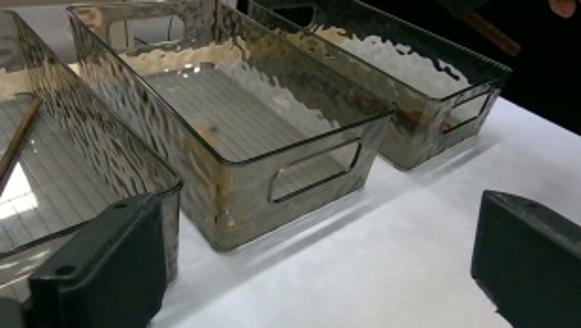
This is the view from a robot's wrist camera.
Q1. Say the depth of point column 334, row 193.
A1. Approximately 12.6 in.

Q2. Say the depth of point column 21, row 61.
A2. Approximately 14.0 in.

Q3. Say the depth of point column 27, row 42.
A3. Approximately 13.0 in.

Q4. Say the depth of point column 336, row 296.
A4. Approximately 10.1 in.

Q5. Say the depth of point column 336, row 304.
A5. Approximately 9.9 in.

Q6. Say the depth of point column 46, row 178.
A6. Approximately 11.5 in.

